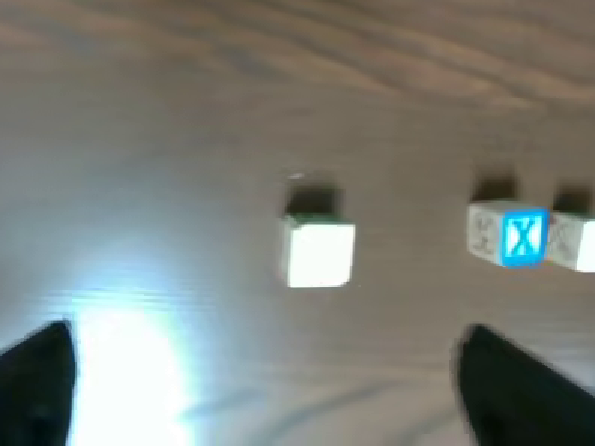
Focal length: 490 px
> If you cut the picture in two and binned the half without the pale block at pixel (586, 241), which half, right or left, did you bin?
left
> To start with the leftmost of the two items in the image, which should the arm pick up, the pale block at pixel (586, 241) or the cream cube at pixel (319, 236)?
the cream cube
